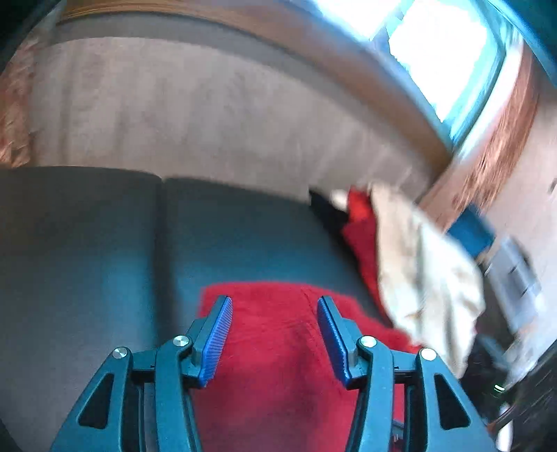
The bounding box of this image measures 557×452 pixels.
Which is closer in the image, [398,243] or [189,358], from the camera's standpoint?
[189,358]

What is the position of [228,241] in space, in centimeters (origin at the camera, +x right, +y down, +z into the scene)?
(-6.5, 0.3, 30.4)

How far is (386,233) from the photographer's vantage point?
407 millimetres

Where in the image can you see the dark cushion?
[87,243]

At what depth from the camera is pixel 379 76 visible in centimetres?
38.7

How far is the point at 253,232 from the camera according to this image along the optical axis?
34.2 centimetres

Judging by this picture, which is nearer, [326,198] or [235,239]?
[235,239]

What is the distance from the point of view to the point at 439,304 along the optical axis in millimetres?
325

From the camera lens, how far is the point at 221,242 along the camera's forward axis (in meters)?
0.294

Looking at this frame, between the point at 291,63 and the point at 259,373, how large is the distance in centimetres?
51.5

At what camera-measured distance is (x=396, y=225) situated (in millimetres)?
415

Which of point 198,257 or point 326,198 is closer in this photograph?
point 198,257

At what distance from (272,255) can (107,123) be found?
0.452 meters

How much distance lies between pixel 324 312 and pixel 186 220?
0.251 metres

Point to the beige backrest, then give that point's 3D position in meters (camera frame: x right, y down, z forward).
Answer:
(195, 121), at (-0.170, -0.254, 0.390)

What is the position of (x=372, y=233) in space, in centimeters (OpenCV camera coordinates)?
(20.3, -1.3, 41.2)

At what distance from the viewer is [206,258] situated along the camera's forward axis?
26.3 centimetres

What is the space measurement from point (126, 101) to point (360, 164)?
25.98 inches

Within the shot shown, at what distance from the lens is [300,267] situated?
335 mm
